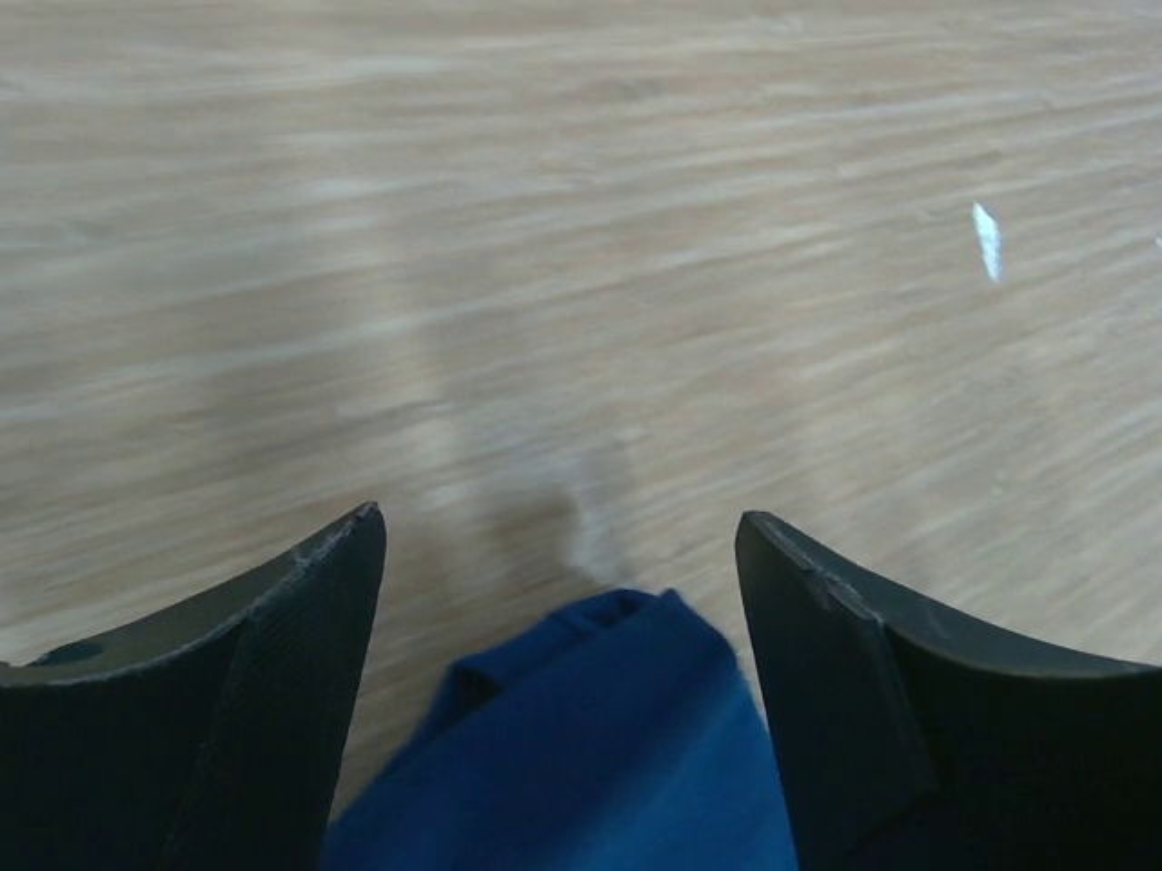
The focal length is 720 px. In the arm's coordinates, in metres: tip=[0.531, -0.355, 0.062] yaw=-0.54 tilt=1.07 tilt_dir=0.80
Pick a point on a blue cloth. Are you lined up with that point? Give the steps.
Blue cloth: at (600, 743)
Where the gripper would land if lowered straight down: (512, 529)
Gap right in the picture ≈ 0.012 m
Gap up in the picture ≈ -0.048 m
Picture right, in the arm's axes = (cos(yaw), sin(yaw)) = (cos(-0.54), sin(-0.54)) = (0.858, -0.514)
Picture up, in the arm's axes = (-sin(yaw), cos(yaw)) = (0.514, 0.858)
Move = gap right × picture right + gap up × picture up = 0.012 × (0.858, -0.514) + (-0.048) × (0.514, 0.858) = (-0.014, -0.047) m
New position = tip + move = (0.531, -0.355) + (-0.014, -0.047) = (0.517, -0.402) m
Length of the move = √((-0.014)² + (-0.047)²) = 0.049 m
Lined up (within 0.02 m)? 0.049 ≥ 0.02, so no
